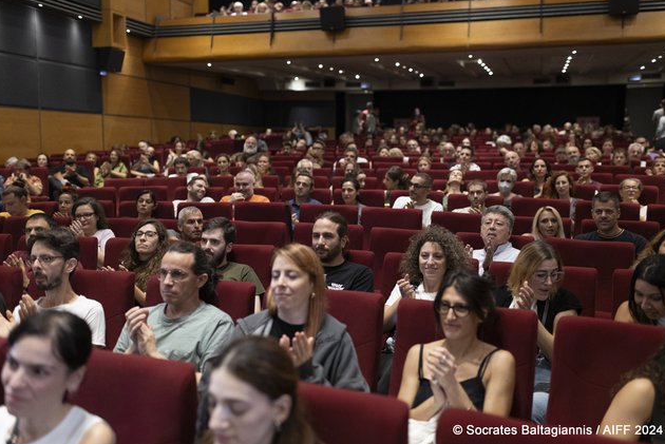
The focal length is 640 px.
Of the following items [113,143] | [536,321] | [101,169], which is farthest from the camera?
[113,143]

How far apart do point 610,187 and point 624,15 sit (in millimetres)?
7456

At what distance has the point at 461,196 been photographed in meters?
5.52

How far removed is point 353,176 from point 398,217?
1246 millimetres

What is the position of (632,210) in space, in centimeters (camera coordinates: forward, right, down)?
(503, 236, -9)

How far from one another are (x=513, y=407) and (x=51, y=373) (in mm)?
1432

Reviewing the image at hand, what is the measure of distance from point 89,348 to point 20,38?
11.4m

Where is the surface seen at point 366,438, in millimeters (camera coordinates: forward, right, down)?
(1501, 80, 508)

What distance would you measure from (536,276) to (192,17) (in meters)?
14.7

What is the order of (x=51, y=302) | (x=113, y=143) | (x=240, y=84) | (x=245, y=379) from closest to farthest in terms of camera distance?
1. (x=245, y=379)
2. (x=51, y=302)
3. (x=113, y=143)
4. (x=240, y=84)

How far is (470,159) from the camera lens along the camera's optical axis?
27.7 ft

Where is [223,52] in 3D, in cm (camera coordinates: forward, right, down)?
(1435, -245, -381)

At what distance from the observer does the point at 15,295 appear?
10.4ft

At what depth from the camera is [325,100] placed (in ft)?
73.5

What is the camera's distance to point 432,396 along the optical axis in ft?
6.85

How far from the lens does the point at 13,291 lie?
10.4 feet

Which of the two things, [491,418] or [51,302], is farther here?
[51,302]

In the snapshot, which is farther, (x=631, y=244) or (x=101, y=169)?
(x=101, y=169)

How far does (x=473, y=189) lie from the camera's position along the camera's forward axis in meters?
5.11

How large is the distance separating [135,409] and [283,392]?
0.62m

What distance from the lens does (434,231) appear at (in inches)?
120

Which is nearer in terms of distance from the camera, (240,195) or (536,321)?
(536,321)

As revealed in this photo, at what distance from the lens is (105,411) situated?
180 centimetres
